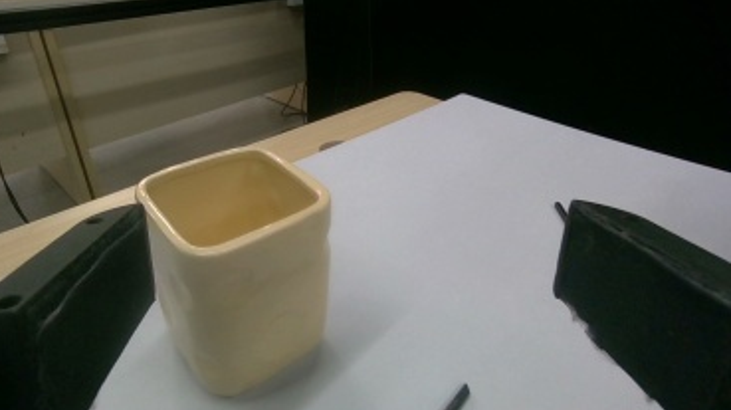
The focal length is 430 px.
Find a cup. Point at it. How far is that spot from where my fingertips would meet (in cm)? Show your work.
Where the fingertips would meet: at (351, 214), depth ≈ 11.2 cm
Cup: at (236, 205), depth ≈ 27.0 cm
Forward = object depth - fingertip depth = 27.0 - 11.2 = 15.8 cm
Right of the fingertips ≈ -5.7 cm
Down from the fingertips ≈ 0.3 cm
Distance = √(forward² + right² + down²) = √(15.8² + (-5.7)² + 0.3²) = 16.8 cm
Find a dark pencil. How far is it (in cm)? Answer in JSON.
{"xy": [452, 409], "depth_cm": 23.4}
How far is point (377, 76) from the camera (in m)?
1.528
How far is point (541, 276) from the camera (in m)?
0.326
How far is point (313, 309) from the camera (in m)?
0.242
